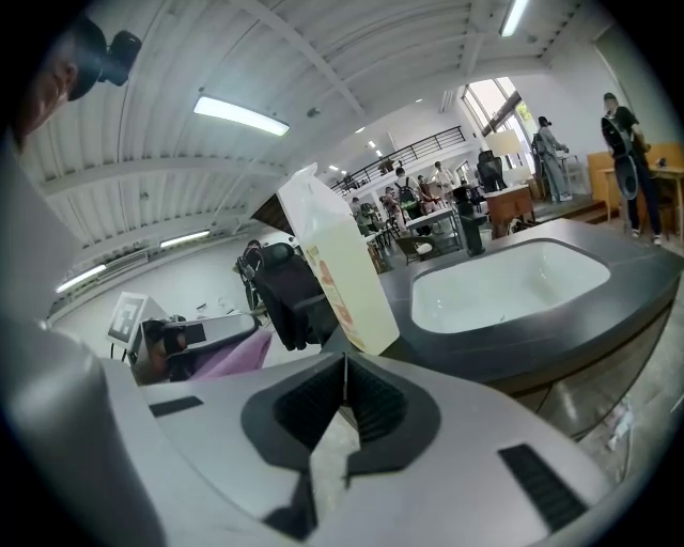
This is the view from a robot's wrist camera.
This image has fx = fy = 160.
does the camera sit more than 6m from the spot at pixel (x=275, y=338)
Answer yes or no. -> no
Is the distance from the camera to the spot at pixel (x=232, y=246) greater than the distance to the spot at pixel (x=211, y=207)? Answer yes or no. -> yes
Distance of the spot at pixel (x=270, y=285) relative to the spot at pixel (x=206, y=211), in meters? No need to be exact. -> 3.7m
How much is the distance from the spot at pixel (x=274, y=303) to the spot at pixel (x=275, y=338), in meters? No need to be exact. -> 1.9m
